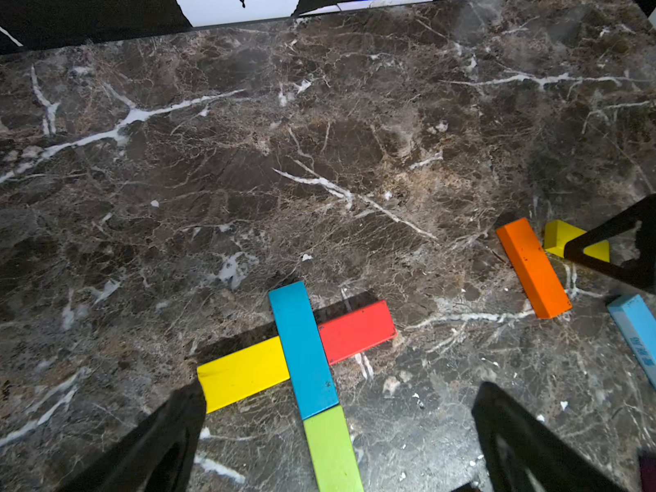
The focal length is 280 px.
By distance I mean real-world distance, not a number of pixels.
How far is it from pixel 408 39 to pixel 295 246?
285 mm

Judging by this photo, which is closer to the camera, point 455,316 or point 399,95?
point 455,316

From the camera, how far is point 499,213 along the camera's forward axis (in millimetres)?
287

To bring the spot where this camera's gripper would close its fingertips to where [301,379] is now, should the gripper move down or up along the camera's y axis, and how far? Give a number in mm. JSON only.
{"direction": "down", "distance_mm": 43}

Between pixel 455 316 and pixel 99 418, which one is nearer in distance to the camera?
pixel 99 418

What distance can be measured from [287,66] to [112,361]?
298mm

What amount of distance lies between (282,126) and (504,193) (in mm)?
245

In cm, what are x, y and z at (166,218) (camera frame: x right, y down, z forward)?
(-13.6, -2.2, 23.6)

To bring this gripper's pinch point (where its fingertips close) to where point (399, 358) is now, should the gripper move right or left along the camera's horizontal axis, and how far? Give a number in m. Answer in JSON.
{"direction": "right", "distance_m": 0.059}

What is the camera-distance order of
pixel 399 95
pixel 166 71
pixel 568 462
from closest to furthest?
pixel 568 462
pixel 166 71
pixel 399 95

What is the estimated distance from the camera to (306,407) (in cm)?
20.2

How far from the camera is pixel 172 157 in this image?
251 mm

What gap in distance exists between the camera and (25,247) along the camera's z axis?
0.708 ft

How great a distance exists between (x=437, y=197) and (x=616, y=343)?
0.722ft

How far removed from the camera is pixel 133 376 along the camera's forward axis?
0.205m

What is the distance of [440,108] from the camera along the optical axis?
0.311 metres

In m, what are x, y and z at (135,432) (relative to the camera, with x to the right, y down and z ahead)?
(-0.050, 0.045, 0.074)

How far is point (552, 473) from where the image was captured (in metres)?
0.062

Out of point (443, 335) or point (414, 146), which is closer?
point (443, 335)

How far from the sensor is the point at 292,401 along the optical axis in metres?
0.215

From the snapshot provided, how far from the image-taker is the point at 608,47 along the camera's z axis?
0.387m

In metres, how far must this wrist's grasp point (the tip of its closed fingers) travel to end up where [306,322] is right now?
0.122

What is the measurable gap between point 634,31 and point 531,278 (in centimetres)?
46.6

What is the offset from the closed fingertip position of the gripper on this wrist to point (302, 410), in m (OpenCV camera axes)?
(-0.020, 0.062, 0.105)

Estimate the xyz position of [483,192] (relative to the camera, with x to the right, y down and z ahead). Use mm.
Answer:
(167, -54, 291)

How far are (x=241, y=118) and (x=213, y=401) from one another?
0.758 feet

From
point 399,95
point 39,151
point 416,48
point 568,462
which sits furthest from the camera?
point 416,48
